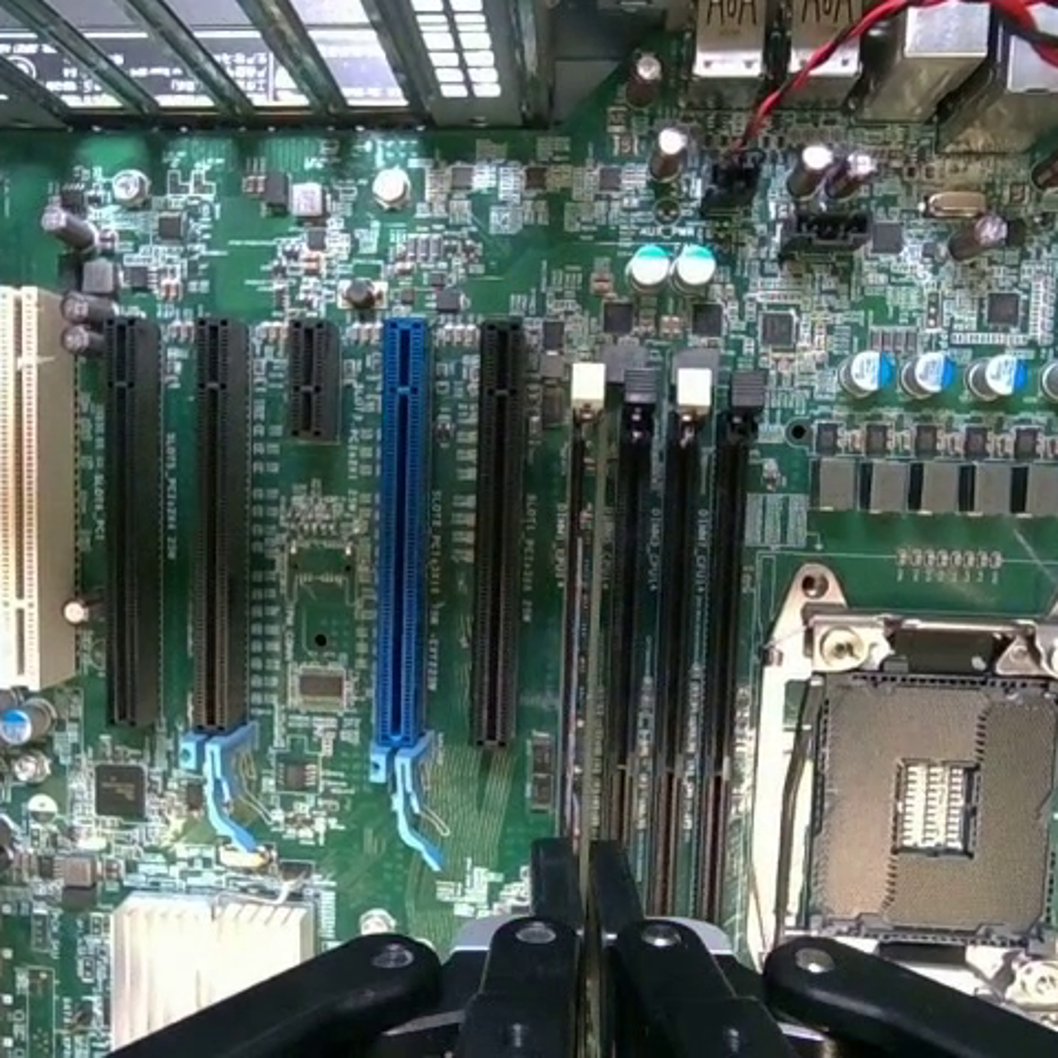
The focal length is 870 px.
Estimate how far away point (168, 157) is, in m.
0.191
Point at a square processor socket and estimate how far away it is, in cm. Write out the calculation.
Pixel: (935, 770)
Edge pixels: (924, 937), (947, 676)
Size in the image = √((947 - 924)² + (937 - 676)²) = 262 px
Real size ≈ 5.8 cm
Distance from the camera = focal length × real size / size in the image = 870 × 5.8 / 262 = 19.3 cm
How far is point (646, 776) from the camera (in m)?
0.190
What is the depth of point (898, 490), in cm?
17.8
